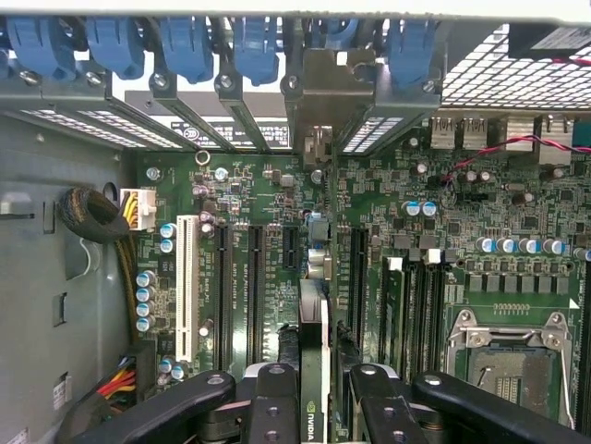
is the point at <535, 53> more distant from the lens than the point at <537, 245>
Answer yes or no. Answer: No.
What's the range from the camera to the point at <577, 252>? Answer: 218 mm.
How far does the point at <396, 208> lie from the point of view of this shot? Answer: 219 mm.
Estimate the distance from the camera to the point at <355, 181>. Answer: 219 mm.
